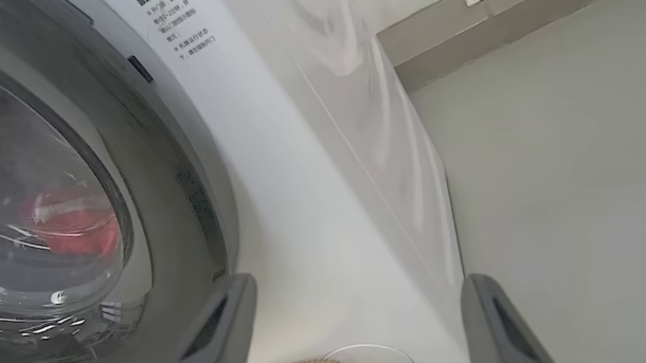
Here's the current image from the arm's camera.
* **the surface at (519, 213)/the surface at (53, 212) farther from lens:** the surface at (519, 213)
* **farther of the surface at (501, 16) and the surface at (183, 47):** the surface at (501, 16)
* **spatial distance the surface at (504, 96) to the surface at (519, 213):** 29.8 centimetres
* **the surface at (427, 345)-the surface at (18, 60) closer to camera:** the surface at (18, 60)
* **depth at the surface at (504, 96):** 93.1 centimetres
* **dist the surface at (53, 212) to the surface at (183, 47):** 31.9 centimetres
